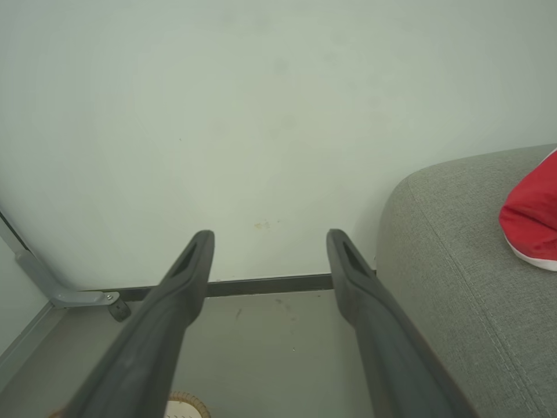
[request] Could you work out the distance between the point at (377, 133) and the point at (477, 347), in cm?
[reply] About 37.3 cm apart.
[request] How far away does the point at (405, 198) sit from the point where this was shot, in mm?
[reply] About 409 mm.
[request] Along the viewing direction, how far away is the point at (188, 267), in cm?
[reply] 9.0 cm or so.
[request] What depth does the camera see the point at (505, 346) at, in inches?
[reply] Approximately 7.5 in.
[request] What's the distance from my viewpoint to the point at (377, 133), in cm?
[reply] Around 49.4 cm.
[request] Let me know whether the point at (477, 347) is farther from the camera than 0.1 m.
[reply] yes
